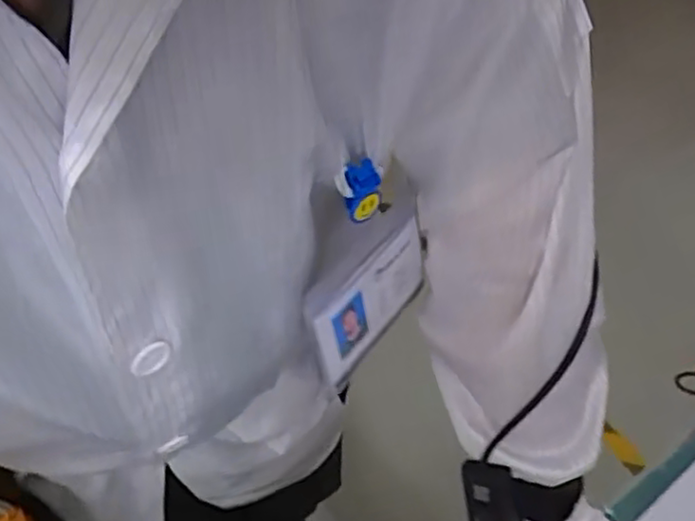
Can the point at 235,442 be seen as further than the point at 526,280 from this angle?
Yes

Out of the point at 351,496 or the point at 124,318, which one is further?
the point at 351,496

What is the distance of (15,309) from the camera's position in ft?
0.84

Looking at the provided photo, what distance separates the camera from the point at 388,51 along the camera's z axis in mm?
279

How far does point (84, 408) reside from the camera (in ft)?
1.06

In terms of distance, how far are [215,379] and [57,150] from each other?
19.1 centimetres

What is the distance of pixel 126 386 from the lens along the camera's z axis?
324 mm

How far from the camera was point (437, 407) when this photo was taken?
4.677 ft

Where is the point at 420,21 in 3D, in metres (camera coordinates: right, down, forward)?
(0.029, -0.096, 0.275)

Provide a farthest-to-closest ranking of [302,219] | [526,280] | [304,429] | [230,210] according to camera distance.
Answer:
[304,429] > [526,280] > [302,219] > [230,210]

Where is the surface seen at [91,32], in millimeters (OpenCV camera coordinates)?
(-74, -66, 199)

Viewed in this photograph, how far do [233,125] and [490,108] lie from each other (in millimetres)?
115

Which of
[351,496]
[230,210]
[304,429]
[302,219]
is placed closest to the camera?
[230,210]

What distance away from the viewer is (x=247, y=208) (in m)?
0.29

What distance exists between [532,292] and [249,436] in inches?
11.67

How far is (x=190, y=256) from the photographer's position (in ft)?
0.97

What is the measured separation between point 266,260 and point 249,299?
28mm

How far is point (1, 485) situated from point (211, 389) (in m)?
0.26

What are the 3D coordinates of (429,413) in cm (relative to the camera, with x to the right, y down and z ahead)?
(17.0, 31.9, 143.0)

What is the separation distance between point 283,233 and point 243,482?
1.280 feet

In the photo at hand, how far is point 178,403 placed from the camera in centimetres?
37.0

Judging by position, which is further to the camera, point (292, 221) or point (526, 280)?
point (526, 280)

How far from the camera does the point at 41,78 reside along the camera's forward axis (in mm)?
205
